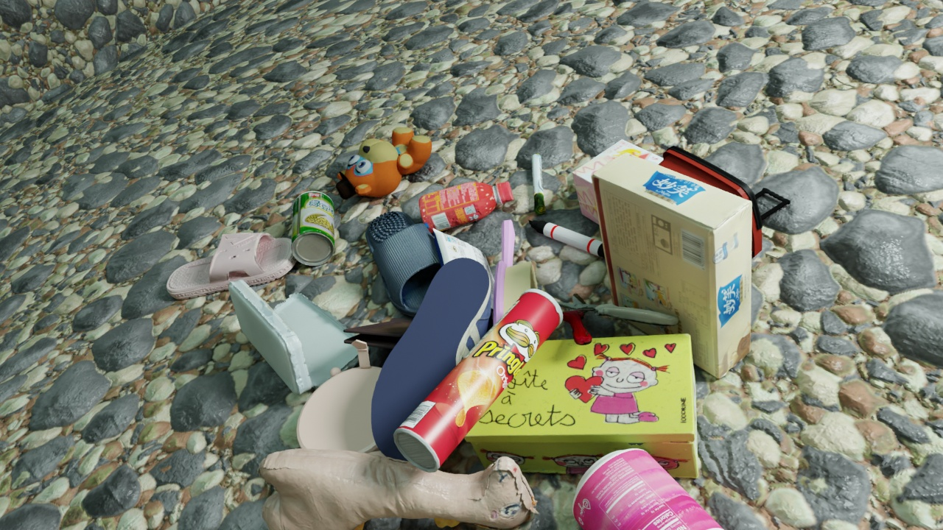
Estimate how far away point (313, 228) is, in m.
1.054
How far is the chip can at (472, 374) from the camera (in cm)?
65.0
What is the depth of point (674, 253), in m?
0.670
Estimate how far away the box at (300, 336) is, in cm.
90.3
